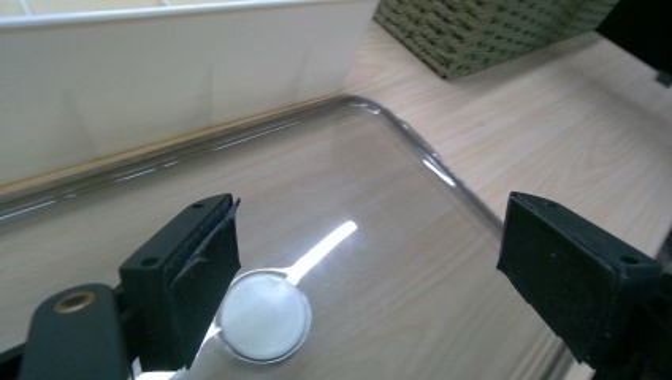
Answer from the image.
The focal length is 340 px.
Query: Distance of the small round white disc located at [263, 317] from the lens (cm)? Just the number.
Result: 14.0
Query: Distance of the spot at [314, 208] from the lens (cm)? Just the number.
Result: 18.7
Query: Distance of the spot at [251, 339] from the lens (cm)? Just the number.
Result: 13.4
Query: Distance of the spot at [436, 192] from the lens (cm)? Just the number.
Result: 21.9
Query: Distance of the spot at [335, 110] from the lens (cm)? Just the number.
Result: 23.9
Query: Distance of the spot at [420, 70] from the lens (cm)? Just the number.
Result: 30.4
